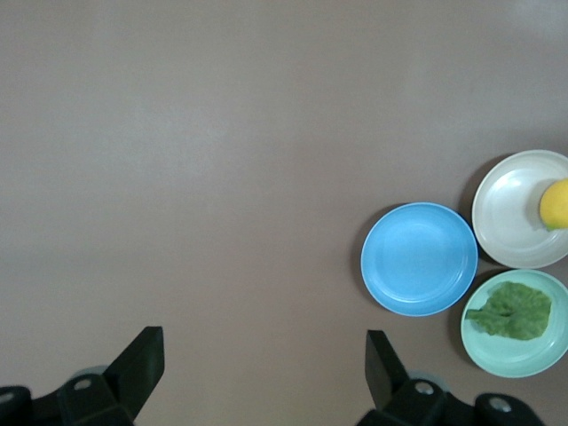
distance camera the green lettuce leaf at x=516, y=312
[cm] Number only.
58.7
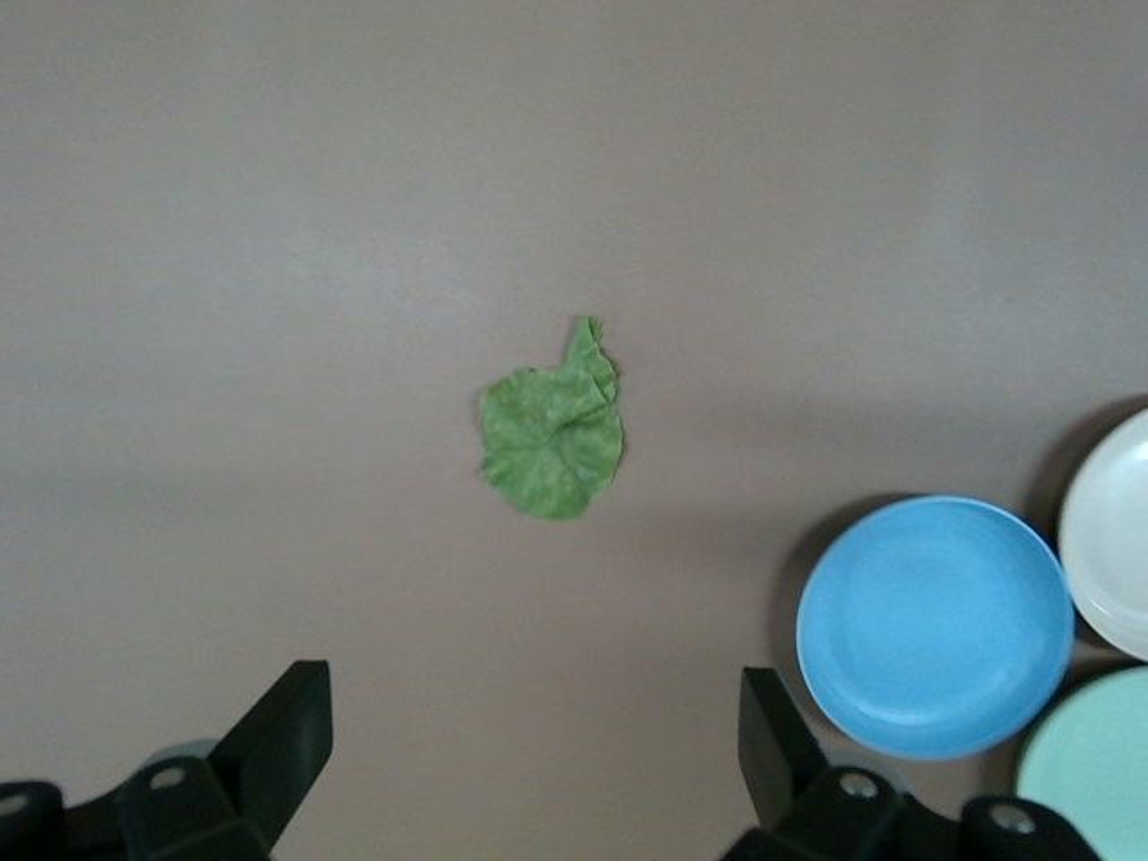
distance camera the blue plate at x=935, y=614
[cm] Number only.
51.4
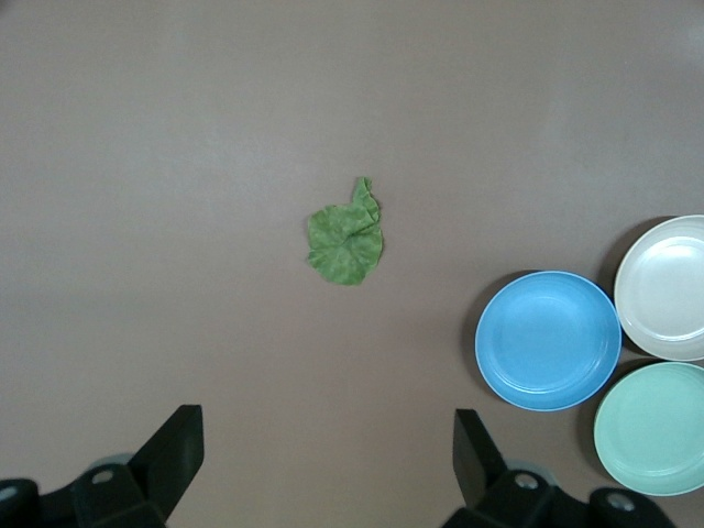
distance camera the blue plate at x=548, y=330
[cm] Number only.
59.1
